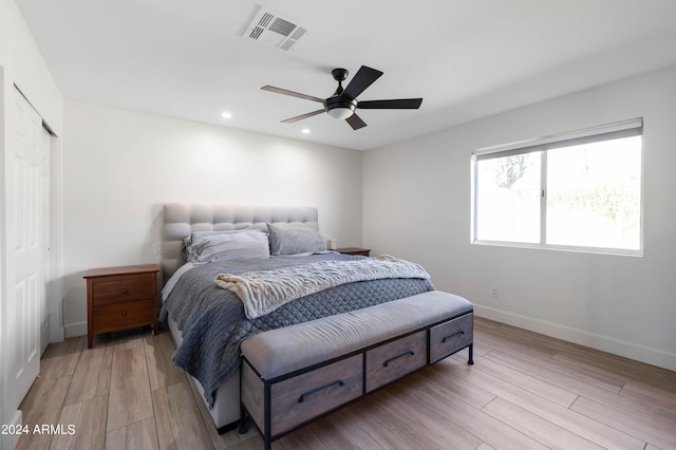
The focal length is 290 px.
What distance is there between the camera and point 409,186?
436 cm

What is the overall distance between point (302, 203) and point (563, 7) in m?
3.45

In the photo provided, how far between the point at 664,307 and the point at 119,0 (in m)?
4.32

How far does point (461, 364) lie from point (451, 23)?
248cm

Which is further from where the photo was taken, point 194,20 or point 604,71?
point 604,71

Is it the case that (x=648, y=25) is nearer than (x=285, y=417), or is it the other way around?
(x=285, y=417)

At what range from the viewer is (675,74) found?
2.27 metres

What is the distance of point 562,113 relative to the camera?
2848 millimetres

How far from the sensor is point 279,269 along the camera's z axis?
7.73ft

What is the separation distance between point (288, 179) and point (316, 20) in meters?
2.66

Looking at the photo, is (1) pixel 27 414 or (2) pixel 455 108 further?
(2) pixel 455 108

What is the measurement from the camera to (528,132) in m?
3.09

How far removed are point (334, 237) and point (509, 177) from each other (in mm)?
2627

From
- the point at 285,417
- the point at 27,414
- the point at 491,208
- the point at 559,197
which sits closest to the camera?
the point at 285,417

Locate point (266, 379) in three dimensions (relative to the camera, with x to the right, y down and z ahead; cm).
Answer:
(-33, 72, 135)

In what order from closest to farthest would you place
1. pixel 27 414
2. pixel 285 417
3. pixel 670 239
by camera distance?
pixel 285 417, pixel 27 414, pixel 670 239

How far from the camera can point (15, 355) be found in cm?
171

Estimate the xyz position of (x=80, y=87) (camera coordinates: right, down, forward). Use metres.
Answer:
(-2.31, -1.24, 2.62)

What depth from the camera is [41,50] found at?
2059 mm

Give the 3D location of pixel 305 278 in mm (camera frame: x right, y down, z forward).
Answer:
(-220, 364, 1995)

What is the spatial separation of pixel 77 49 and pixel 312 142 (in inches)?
112

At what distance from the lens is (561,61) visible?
2221 mm

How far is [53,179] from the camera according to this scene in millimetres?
2729
